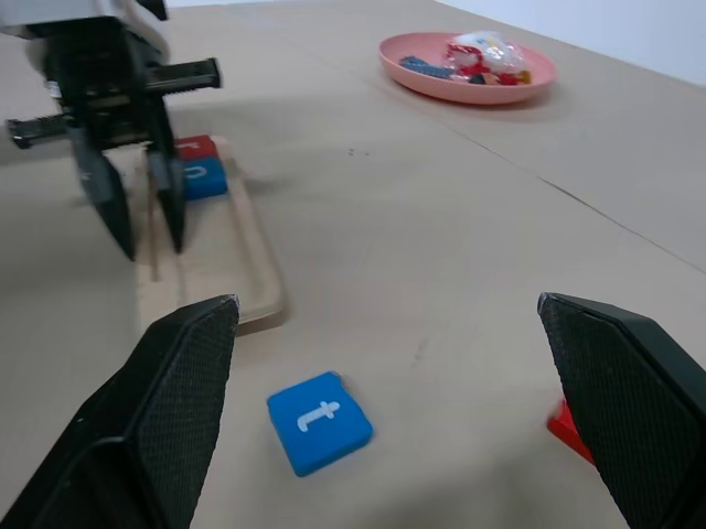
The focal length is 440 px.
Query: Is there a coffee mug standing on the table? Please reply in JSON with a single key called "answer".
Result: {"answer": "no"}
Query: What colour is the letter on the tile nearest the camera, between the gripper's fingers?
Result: The letter is white.
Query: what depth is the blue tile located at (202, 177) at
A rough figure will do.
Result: Relative to the camera, the blue tile located at (202, 177) sits at a depth of 10 inches.
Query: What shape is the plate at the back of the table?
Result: The plate is round.
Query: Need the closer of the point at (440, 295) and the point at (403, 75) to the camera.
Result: Out of the point at (440, 295) and the point at (403, 75), closest to the camera is the point at (440, 295).
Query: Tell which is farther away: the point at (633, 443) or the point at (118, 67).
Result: Of the point at (633, 443) and the point at (118, 67), the one sitting further away is the point at (118, 67).
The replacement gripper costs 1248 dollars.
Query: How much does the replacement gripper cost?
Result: 1248 dollars
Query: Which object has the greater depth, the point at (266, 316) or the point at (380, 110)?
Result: Of the point at (266, 316) and the point at (380, 110), the one farther from the camera is the point at (380, 110).
